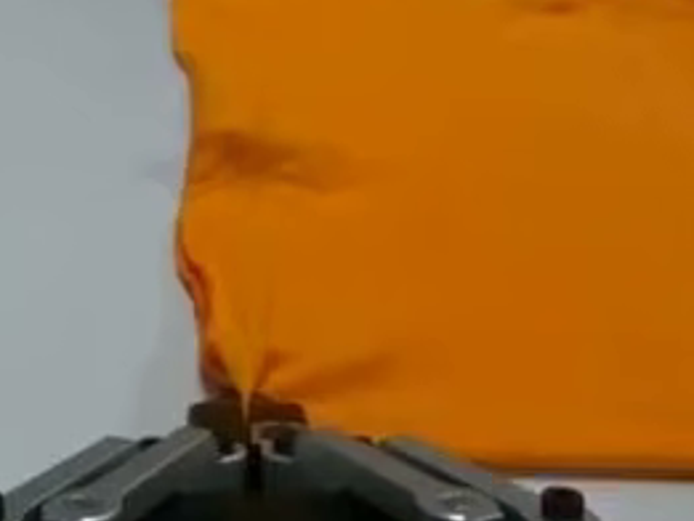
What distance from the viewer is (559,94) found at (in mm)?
457

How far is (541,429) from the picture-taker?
0.282m

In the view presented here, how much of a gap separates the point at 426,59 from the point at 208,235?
0.696ft

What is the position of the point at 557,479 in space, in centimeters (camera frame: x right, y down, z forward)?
(6.1, 6.4, 27.7)

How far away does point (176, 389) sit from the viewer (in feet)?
0.808

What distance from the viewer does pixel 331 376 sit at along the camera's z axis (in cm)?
27.0

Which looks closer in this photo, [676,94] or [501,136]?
[501,136]

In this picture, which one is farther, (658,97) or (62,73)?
(658,97)

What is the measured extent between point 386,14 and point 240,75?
5.42 inches

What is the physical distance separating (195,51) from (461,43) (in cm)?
15.8

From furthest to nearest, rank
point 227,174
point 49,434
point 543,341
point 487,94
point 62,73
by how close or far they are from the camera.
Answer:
1. point 487,94
2. point 62,73
3. point 227,174
4. point 543,341
5. point 49,434

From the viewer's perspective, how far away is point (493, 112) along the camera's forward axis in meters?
0.429

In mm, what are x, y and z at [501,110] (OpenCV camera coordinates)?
(72, -73, 433)

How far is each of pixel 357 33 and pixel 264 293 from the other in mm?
240

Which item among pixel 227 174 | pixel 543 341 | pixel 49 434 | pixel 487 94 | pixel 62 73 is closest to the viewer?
pixel 49 434

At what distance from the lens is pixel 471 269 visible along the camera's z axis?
32.2 cm

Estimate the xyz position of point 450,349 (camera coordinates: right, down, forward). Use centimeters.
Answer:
(3.1, 2.7, 28.4)

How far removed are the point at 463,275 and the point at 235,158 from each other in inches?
3.93

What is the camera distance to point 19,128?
1.109 feet

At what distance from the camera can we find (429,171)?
371 millimetres

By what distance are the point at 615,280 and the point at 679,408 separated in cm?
6.3

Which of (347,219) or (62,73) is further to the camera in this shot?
(62,73)

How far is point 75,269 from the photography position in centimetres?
27.7
